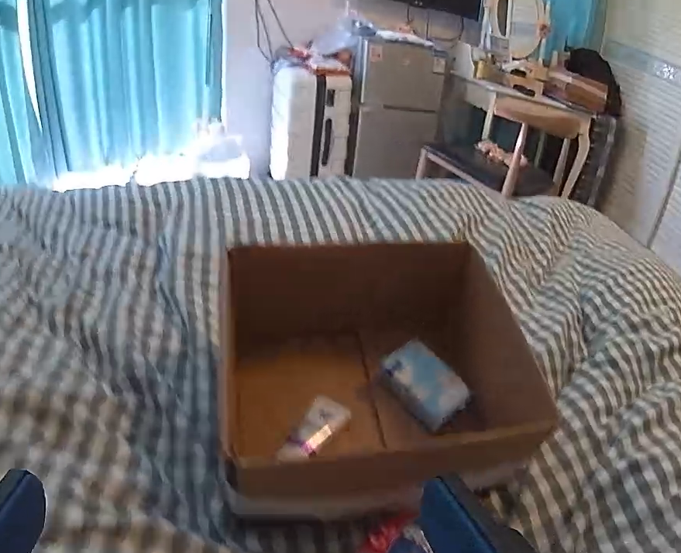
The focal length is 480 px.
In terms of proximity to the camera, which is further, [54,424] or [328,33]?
[328,33]

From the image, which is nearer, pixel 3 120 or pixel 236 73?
pixel 3 120

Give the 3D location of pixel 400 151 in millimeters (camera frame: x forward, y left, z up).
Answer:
(2128, -291, 571)

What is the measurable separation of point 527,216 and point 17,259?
754 mm

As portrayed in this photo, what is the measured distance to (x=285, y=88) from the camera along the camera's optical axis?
190.4cm

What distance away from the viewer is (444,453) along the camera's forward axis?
10.27 inches

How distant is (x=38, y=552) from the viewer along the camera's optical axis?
0.17 meters

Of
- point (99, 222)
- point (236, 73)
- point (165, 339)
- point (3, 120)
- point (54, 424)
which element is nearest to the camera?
point (54, 424)

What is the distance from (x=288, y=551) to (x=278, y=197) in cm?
47.4

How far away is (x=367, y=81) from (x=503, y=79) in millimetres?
804

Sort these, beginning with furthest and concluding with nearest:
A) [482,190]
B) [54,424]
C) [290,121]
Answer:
[290,121] > [482,190] > [54,424]

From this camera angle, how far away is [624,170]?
2477mm

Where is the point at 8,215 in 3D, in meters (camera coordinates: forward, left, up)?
(0.544, 0.453, 0.101)

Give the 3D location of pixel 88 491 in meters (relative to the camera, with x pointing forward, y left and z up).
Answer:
(0.226, 0.142, -0.123)

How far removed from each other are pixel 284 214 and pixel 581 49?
2.69 m

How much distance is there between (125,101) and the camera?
2061 mm

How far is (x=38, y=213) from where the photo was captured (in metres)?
0.56

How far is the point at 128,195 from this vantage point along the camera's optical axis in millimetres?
609

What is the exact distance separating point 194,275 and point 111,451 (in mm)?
238

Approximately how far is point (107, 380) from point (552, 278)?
0.55m

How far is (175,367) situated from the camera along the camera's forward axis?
384mm

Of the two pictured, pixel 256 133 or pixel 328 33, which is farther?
pixel 256 133

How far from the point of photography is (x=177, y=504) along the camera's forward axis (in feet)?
0.93
